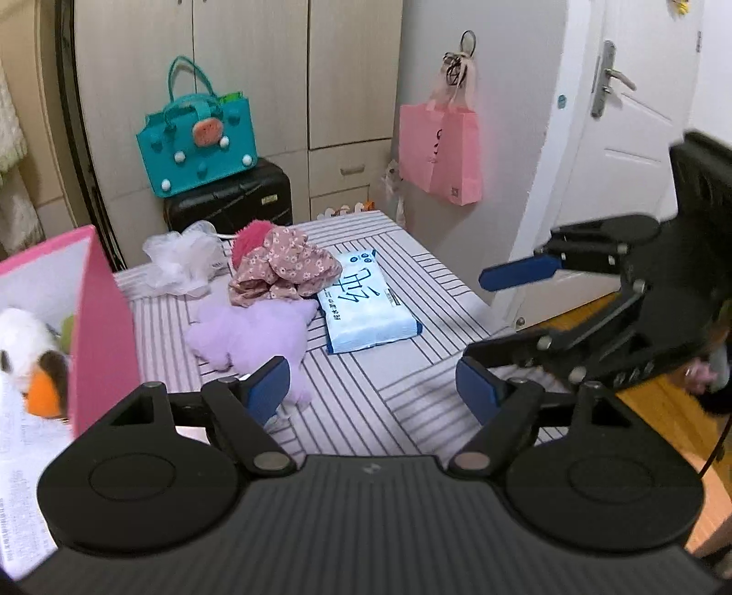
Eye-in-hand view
Need to know if the striped bed at pixel (402,366) is further from the camera than pixel (524,30). Yes or no?
No.
Need to know the nearer one: pixel (331,88) or pixel (594,333). Reply in plain English.
It looks like pixel (594,333) is nearer.
Report the depth value at pixel (83,234). Reply in plain English.
That's 21.3 cm.
